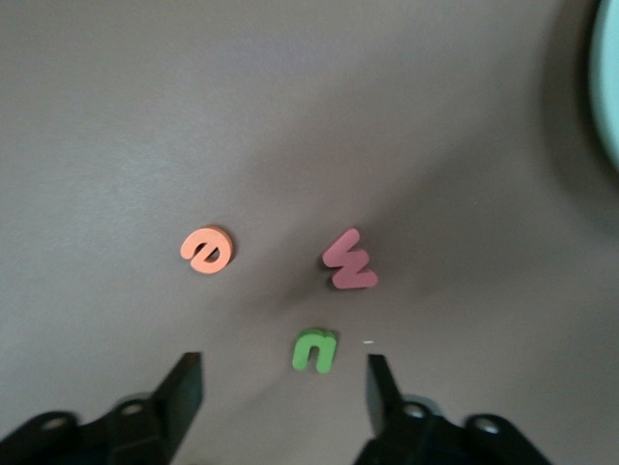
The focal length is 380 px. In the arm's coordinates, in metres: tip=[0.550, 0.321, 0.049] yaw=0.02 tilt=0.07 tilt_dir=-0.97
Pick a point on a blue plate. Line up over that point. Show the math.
Blue plate: pixel (604, 50)
Where the gripper would land: (288, 316)
Gap right in the picture ≈ 0.160 m
Gap up in the picture ≈ 0.143 m
Picture right, in the arm's axes = (cos(yaw), sin(yaw)) = (cos(0.02), sin(0.02)) = (1.000, 0.020)
Picture up, in the arm's axes = (-sin(yaw), cos(yaw)) = (-0.020, 1.000)
Move = gap right * picture right + gap up * picture up = 0.160 * (1.000, 0.020) + 0.143 * (-0.020, 1.000) = (0.157, 0.146) m
New position = tip + move = (0.550, 0.321) + (0.157, 0.146) = (0.707, 0.467) m
Length of the move = sqrt(0.157^2 + 0.146^2) = 0.214 m
Lined up before moving (within 0.02 m)? 0.214 >= 0.02, so no
